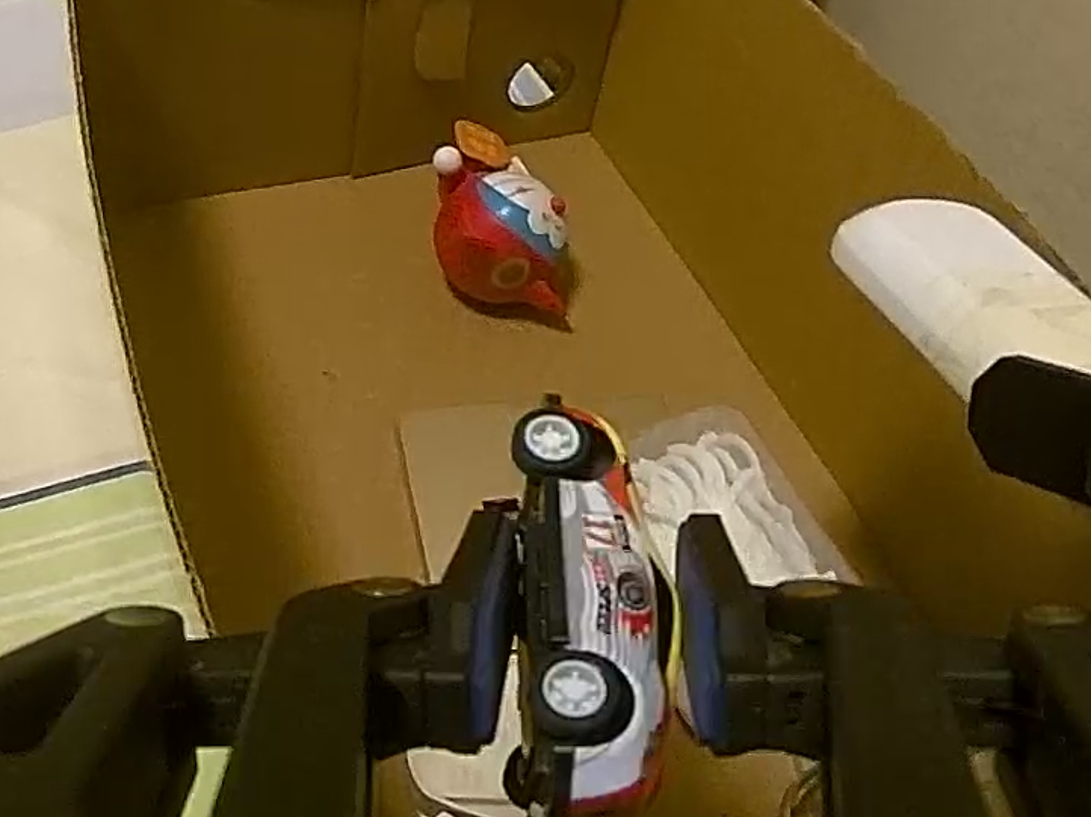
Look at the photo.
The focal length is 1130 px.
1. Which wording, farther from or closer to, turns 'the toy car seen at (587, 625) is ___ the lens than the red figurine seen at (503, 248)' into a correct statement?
closer to
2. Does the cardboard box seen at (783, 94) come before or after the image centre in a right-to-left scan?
before
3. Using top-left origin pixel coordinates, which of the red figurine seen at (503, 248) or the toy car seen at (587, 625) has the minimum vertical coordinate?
the red figurine
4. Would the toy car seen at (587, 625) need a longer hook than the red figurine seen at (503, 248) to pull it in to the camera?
no
